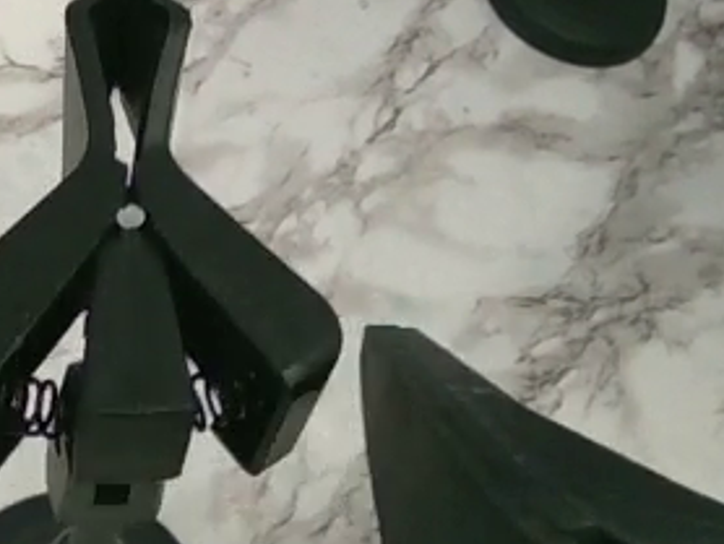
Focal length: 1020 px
[request] Could you estimate how far point (199, 316) is from the camera? Report lengths in inches. Reply in plain English.
[reply] The distance between the camera and point (199, 316) comes out to 5.1 inches.
[request] Of point (220, 167) and point (707, 521), is the latter farther from the camera?
[reply] No.
[request] How far from the camera would you say point (69, 441) is? Report lengths in inches. Reply in plain English.
[reply] Point (69, 441) sits 4.9 inches from the camera.
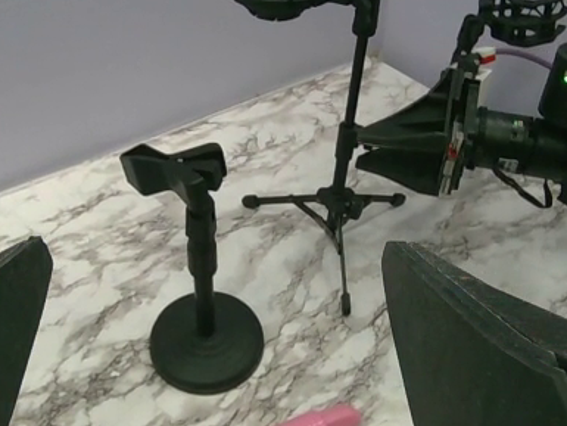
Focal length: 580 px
[request] Could you estimate how far point (477, 326) is from the camera? Report lengths in inches. Reply in plain English.
[reply] The distance between the camera and point (477, 326) comes out to 3.8 inches.
[request] Of point (519, 307) and point (339, 112), is the latter farther from the camera?
[reply] Yes.
[request] How far from the camera would you say point (554, 50) is? Report lengths in inches. Reply in plain English.
[reply] Point (554, 50) sits 31.4 inches from the camera.
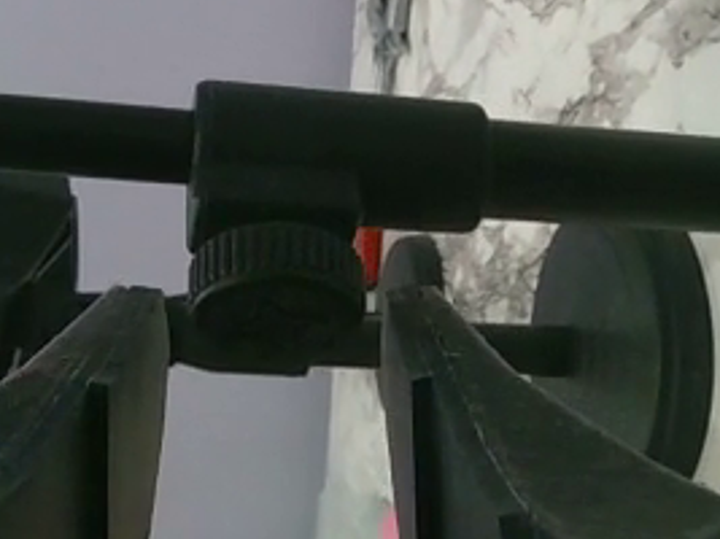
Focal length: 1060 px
[request] Could you estimate how far point (529, 57) is from the camera? Report lengths in inches. Reply in plain English.
[reply] The distance between the camera and point (529, 57) comes out to 18.5 inches.
[request] Of point (605, 149) and point (432, 446), is the latter farther from the camera?
[reply] No.
[request] How far from the camera would you say point (44, 200) is? Report lengths in inches. Reply in plain English.
[reply] Point (44, 200) sits 13.5 inches from the camera.
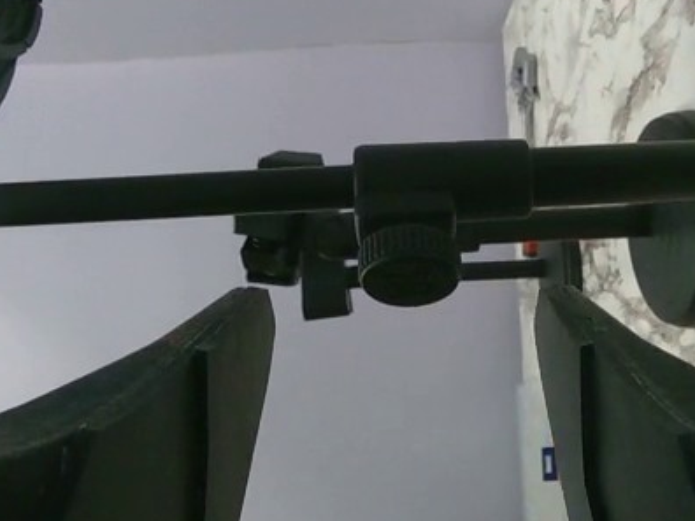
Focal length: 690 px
[request] Could you estimate how far point (92, 49) is from the camera? Report lengths in inches. Reply in plain English.
[reply] The distance between the camera and point (92, 49) comes out to 38.5 inches.
[request] Of point (65, 395) and point (334, 134), is the latter farther from the camera?
[reply] Yes.
[request] How far from the camera would you say point (160, 439) is? Report lengths in inches. Reply in plain English.
[reply] Point (160, 439) sits 3.5 inches from the camera.
